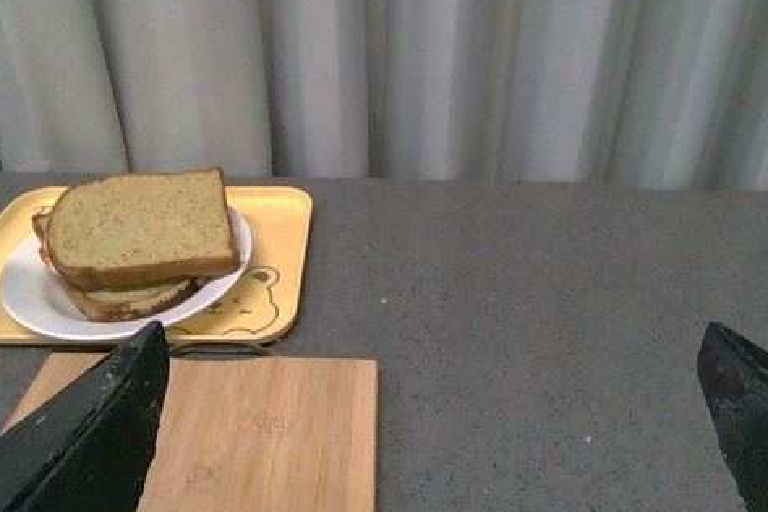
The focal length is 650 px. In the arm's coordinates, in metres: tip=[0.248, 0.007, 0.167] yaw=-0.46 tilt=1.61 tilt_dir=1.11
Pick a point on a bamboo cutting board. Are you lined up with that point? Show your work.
Bamboo cutting board: at (263, 470)
Spot straight below the gripper: below the image
Error right in the image ~ -0.078 m
Error up in the image ~ 0.186 m
Image right, in the arm's axes = (cos(yaw), sin(yaw)) = (cos(-0.46), sin(-0.46)) = (0.896, -0.444)
Image up, in the arm's axes = (-sin(yaw), cos(yaw)) = (0.444, 0.896)
Move = error right * image right + error up * image up = -0.078 * (0.896, -0.444) + 0.186 * (0.444, 0.896) = (0.013, 0.201) m
Goal = tip + move = (0.248, 0.007) + (0.013, 0.201) = (0.261, 0.208) m
Distance to move = sqrt(0.013**2 + 0.201**2) = 0.201 m
Lined up (within 0.02 m)? 0.201 >= 0.02, so no
